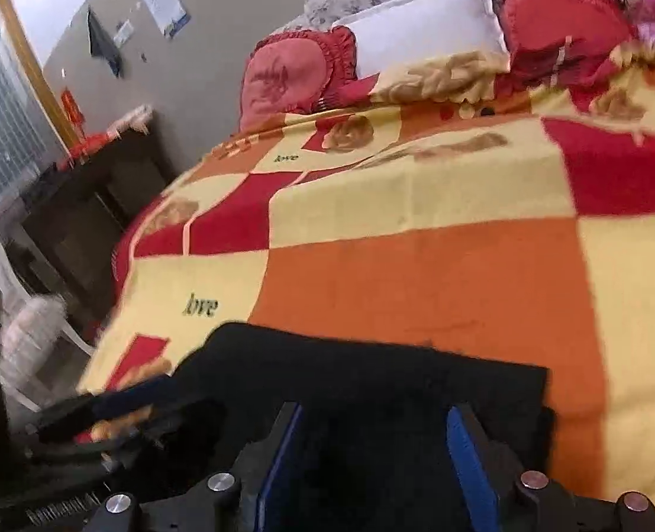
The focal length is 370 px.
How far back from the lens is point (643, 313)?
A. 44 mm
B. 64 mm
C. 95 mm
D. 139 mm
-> D
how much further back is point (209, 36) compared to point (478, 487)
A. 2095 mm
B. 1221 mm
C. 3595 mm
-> B
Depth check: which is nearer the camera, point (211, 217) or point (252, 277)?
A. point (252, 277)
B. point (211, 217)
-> A
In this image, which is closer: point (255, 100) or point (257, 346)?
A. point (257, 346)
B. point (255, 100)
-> A
